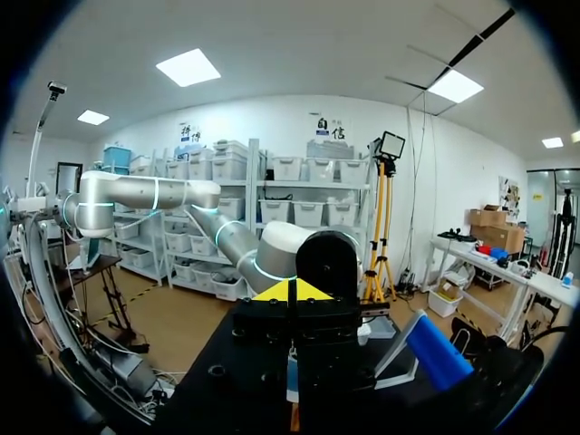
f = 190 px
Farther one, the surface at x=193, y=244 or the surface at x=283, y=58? surface at x=193, y=244
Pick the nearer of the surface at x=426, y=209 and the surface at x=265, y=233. surface at x=265, y=233
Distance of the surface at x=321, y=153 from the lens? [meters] 2.26
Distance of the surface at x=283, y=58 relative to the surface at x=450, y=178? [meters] 2.82
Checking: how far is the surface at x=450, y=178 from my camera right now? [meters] 2.18
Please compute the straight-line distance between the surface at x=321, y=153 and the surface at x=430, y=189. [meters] 1.67
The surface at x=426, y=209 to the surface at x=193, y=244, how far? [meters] 3.06
